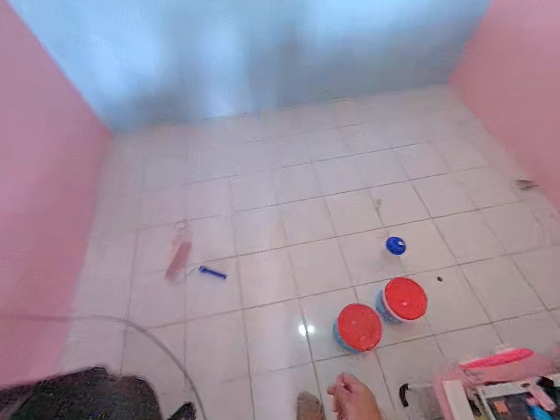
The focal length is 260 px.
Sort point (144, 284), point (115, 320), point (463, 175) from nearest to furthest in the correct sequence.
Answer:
point (115, 320), point (144, 284), point (463, 175)

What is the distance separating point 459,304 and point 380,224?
24.50 inches

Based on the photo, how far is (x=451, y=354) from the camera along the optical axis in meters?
1.299

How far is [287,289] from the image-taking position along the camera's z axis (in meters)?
1.588

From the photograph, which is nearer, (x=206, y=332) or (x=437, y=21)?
(x=437, y=21)

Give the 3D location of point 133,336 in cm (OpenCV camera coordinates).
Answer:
(-76.7, 66.4, 135.6)

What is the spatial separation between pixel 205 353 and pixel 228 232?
70.7 cm

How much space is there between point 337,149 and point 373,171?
0.330m

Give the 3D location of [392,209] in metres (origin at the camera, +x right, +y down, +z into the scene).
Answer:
(0.785, -0.005, 1.795)

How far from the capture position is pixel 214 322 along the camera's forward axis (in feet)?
4.972

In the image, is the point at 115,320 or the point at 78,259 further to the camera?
the point at 115,320

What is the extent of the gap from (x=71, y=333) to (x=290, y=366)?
1022 millimetres

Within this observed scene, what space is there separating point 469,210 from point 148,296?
2.026 metres

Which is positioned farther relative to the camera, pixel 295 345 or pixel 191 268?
pixel 191 268

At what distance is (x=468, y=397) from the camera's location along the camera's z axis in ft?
3.141

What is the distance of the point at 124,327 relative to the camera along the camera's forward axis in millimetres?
1335

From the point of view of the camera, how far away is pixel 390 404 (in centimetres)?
118.7

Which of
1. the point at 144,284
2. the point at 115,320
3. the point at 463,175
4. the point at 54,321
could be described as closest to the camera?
the point at 54,321

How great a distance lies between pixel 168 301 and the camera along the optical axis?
148.0 centimetres

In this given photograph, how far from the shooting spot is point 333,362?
128.6cm

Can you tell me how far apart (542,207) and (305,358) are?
1679 mm

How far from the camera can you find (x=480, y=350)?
4.160ft

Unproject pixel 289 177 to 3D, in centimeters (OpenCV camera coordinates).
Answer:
(6.4, -22.6, 178.8)
